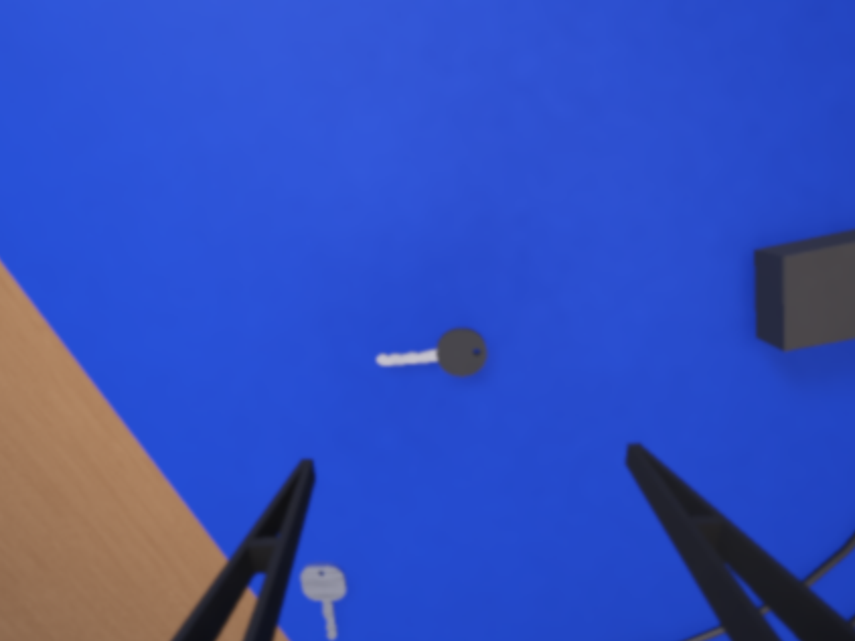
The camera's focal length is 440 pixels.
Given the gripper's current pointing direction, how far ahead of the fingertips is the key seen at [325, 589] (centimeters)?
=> 10.4 centimeters
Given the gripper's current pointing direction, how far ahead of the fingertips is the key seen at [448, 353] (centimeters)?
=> 11.3 centimeters
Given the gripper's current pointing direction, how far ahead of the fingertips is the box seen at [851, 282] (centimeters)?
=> 9.0 centimeters
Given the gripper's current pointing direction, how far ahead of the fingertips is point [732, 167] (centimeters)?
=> 11.7 centimeters
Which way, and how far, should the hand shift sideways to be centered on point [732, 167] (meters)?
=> right 0.129 meters
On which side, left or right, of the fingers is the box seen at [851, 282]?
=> right
